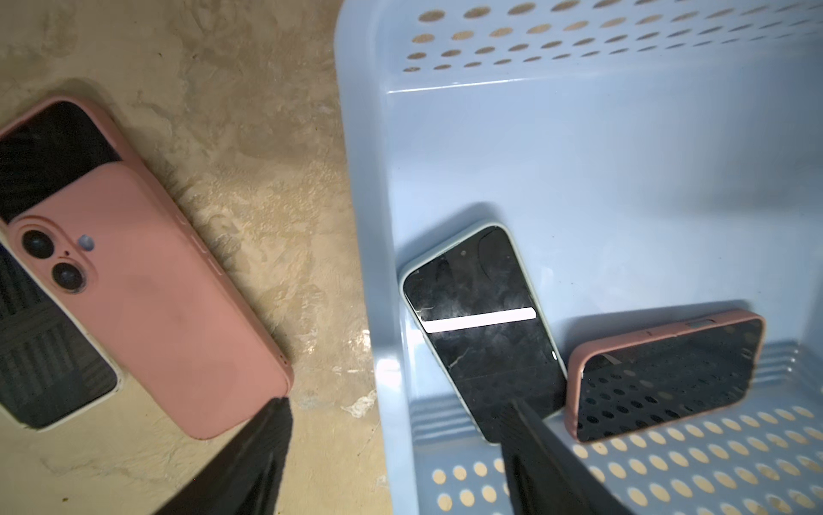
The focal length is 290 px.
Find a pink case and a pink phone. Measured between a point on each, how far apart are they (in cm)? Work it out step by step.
Pink case: at (601, 346), depth ≈ 19.2 cm
Pink phone: at (647, 378), depth ≈ 19.5 cm
Offset in the image plane ≈ 4.0 cm
Depth offset = 19.5 - 19.2 = 0.3 cm
Straight-line distance = sqrt(offset in the image plane^2 + depth offset^2) = sqrt(4.0^2 + 0.3^2) = 4.0 cm
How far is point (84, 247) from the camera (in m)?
0.144
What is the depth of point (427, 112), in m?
0.156
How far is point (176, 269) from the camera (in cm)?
15.0
